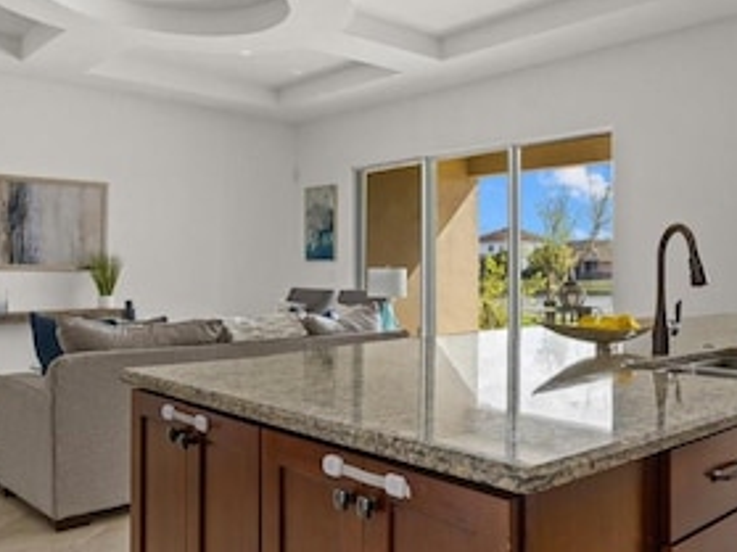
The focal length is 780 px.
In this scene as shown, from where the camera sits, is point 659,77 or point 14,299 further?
point 14,299

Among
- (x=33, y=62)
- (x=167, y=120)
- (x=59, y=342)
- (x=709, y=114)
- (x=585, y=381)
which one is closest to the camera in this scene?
(x=585, y=381)

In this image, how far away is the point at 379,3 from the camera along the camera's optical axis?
5.51m

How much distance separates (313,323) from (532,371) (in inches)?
96.5

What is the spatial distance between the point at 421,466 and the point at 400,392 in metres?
0.43

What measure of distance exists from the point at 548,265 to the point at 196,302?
382cm

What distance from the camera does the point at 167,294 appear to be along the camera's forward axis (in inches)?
321

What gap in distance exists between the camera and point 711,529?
116cm

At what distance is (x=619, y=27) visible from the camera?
5.13 m

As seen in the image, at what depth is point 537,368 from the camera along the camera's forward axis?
1.78m

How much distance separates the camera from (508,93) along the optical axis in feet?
21.2

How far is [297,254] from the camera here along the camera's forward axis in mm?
8742

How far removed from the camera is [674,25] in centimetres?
502

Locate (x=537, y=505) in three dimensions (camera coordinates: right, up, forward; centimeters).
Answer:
(21, -28, 91)

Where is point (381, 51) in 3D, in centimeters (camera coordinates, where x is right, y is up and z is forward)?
(13, 171, 604)

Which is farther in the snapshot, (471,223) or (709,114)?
(471,223)

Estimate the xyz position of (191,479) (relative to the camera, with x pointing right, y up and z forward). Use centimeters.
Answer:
(-33, -40, 156)

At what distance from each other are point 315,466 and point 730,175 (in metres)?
4.42

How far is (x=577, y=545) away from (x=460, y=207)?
637cm

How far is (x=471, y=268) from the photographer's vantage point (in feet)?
23.5

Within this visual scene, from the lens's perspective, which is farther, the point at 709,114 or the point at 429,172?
the point at 429,172

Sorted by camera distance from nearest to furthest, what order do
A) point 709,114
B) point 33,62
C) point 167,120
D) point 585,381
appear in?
point 585,381, point 709,114, point 33,62, point 167,120

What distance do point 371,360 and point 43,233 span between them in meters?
6.16
